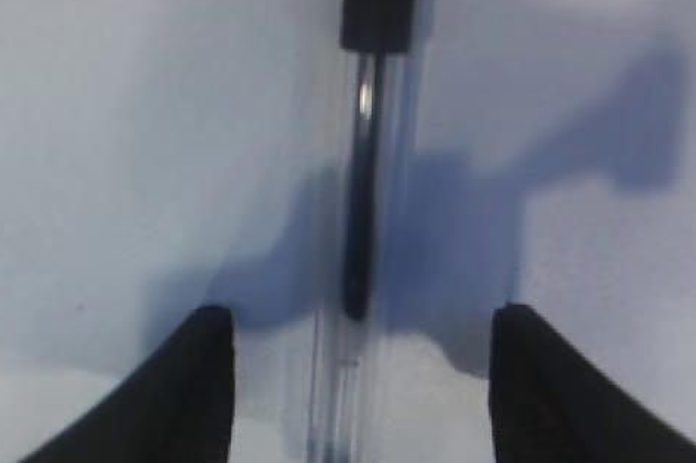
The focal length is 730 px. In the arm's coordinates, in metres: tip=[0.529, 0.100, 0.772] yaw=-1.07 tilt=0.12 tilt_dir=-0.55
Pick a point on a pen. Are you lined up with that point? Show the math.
Pen: pixel (363, 207)
Spot straight below the gripper: (362, 358)
Gap right in the image ≈ -0.001 m
Gap up in the image ≈ 0.027 m
Image right, in the arm's axes = (cos(yaw), sin(yaw)) = (cos(-1.07), sin(-1.07)) = (0.480, -0.877)
Image up, in the arm's axes = (-sin(yaw), cos(yaw)) = (0.877, 0.480)
Move = gap right × image right + gap up × image up = -0.001 × (0.480, -0.877) + 0.027 × (0.877, 0.480) = (0.023, 0.014) m
Target = tip + move = (0.529, 0.100) + (0.023, 0.014) = (0.552, 0.114) m
Distance to move = √(0.023² + 0.014²) = 0.027 m
Lined up (within 0.02 m)? 0.027 ≥ 0.02, so no
